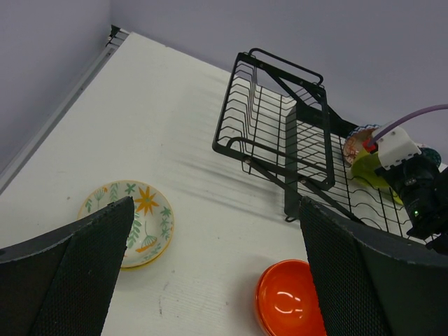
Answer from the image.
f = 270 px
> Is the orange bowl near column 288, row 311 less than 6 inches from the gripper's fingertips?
no
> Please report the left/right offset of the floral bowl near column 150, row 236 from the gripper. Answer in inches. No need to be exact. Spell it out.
left: four inches
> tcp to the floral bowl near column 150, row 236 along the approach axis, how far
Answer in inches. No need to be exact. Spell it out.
four inches
